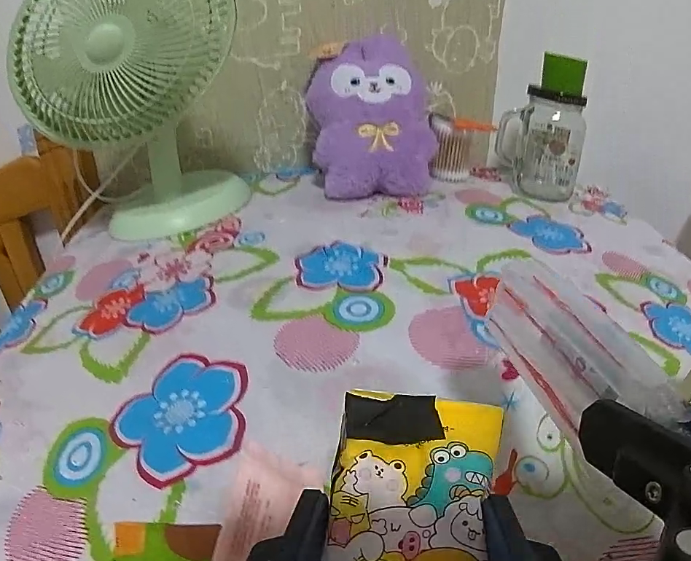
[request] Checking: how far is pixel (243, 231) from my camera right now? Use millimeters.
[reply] 438
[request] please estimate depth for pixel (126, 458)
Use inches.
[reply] 8.1
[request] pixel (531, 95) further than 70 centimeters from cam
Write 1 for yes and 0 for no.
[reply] 0
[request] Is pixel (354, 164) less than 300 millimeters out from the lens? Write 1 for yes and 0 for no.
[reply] 0
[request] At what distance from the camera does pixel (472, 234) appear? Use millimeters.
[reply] 414
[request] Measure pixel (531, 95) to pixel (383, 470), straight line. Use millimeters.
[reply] 500
